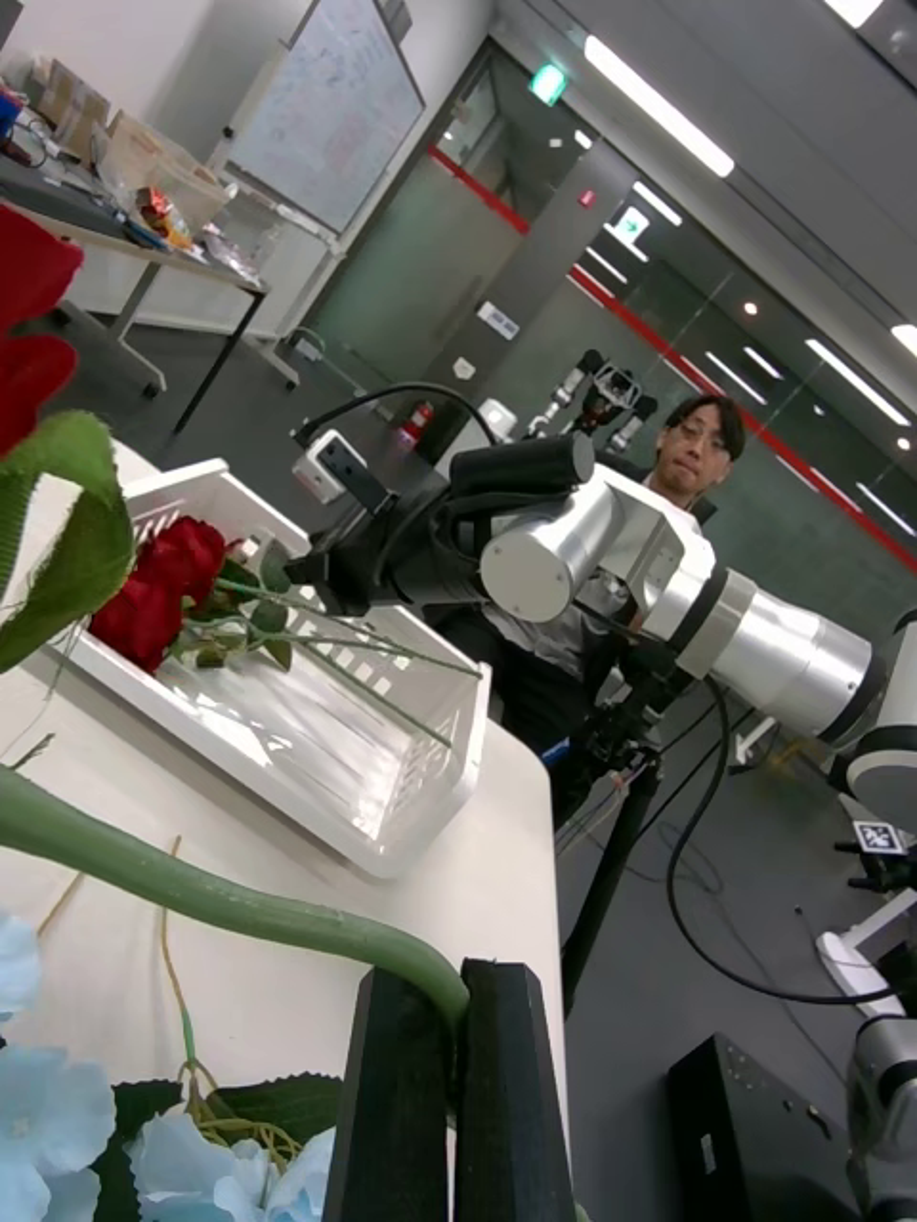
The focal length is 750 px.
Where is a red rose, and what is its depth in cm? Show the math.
Pixel: (142, 621)
Edges: (119, 651), (163, 586)
Apparent size = √((163 - 119)² + (651 - 586)²) = 78 px
Physical size ≈ 6.0 cm
Distance = focal length · physical size / apparent size = 750 · 6.0 / 78 = 57.7 cm
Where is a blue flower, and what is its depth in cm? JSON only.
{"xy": [48, 1121], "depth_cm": 25.8}
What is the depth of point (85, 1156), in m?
0.26
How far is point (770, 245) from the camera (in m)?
5.14
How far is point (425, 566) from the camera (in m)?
0.53
